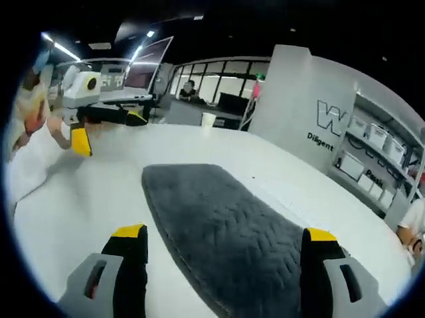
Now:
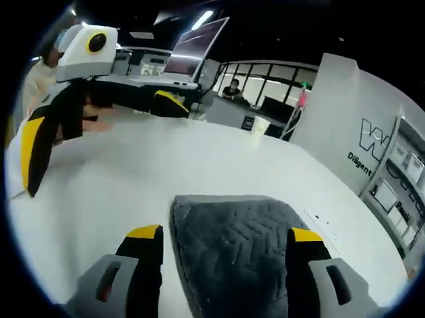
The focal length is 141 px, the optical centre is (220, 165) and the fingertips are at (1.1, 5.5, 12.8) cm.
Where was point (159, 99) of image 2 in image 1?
[130, 116]
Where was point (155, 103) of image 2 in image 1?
[128, 119]
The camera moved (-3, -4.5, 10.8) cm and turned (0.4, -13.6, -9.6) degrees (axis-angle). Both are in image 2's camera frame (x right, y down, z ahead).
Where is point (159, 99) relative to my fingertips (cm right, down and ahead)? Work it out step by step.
Same point in image 1: (130, 116)
Lens distortion: too large to triangulate
Depth ≈ 13.7 cm
Right of the camera ≈ -6.9 cm
Down from the camera ≈ -7.6 cm
From the fingertips = (right, down, depth) - fingertips = (-6.9, -7.6, 13.7) - (1.1, 5.5, 12.8) = (-8.0, -13.1, 0.9) cm
Would the fingertips close on that exact spot? no
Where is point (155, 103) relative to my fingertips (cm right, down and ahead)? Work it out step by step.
Same point in image 1: (128, 119)
Lens distortion: too large to triangulate
Depth ≈ 13.8 cm
Right of the camera ≈ -7.4 cm
Down from the camera ≈ -7.1 cm
From the fingertips = (right, down, depth) - fingertips = (-7.4, -7.1, 13.8) - (1.1, 5.5, 12.8) = (-8.5, -12.6, 1.0) cm
Would the fingertips close on that exact spot? no
